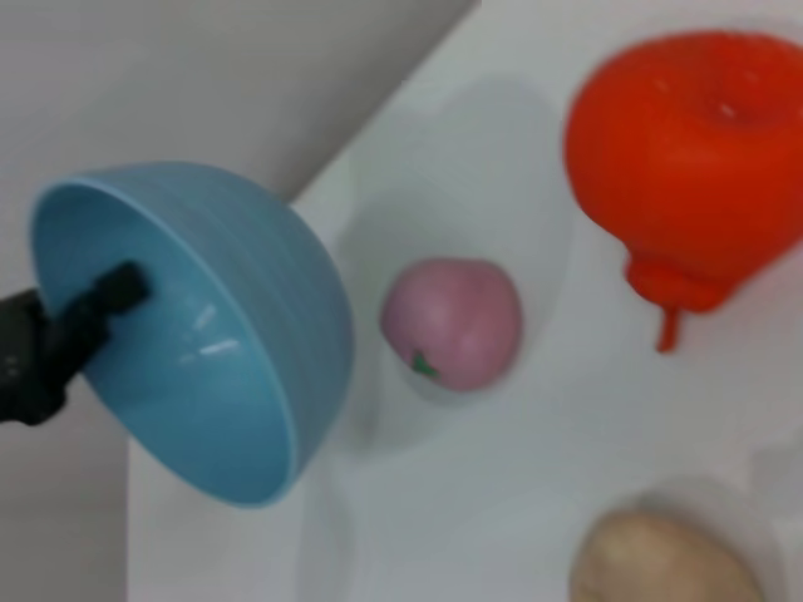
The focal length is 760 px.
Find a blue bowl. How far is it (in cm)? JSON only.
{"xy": [223, 373], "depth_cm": 40.7}
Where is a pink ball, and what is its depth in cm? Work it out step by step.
Position in the image: (453, 319)
Edges: (381, 321), (520, 328)
Apparent span = √((520 - 381)² + (328 - 321)²) = 139 px
Actual span ≈ 6.2 cm
Distance = focal length × actual span / apparent span = 760 × 6.2 / 139 = 33.9 cm
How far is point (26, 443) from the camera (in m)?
0.987
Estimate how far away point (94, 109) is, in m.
0.462
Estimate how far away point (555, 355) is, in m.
0.313
